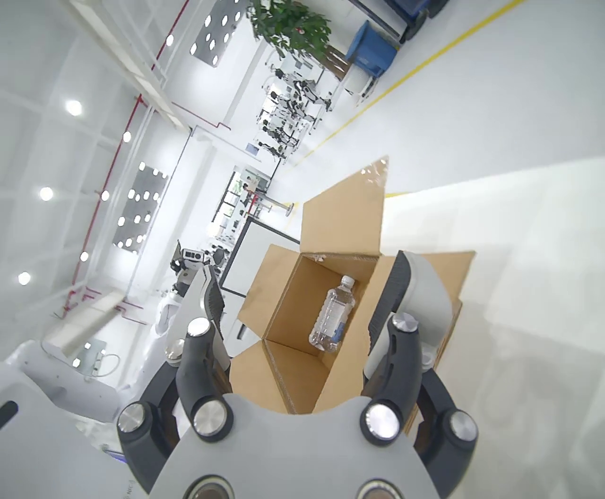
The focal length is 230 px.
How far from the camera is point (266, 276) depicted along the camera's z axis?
0.578 meters

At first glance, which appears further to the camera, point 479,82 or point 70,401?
point 479,82

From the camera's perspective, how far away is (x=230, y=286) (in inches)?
43.10

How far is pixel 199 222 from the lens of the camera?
593.9 cm

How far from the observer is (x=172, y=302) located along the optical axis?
63.8 centimetres

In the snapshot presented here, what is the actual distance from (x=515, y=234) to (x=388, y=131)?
2.209 metres

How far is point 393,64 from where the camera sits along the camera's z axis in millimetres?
2711

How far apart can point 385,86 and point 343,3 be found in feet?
3.233

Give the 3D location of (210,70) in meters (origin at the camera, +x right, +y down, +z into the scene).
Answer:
(-2.181, -4.375, 5.301)

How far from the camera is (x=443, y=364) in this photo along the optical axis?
1.048 feet

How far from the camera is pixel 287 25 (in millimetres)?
2442

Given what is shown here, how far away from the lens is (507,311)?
0.274m

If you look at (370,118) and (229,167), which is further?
(229,167)

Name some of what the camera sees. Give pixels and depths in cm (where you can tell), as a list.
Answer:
- bottle (332, 314)
- box (283, 283): 50.5 cm

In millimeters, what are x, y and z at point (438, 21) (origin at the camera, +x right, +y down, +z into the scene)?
(1386, -2338, 2100)

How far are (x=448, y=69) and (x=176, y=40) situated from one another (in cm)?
622.1

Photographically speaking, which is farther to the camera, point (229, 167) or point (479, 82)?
point (229, 167)

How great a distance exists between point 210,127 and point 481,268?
661.0 centimetres
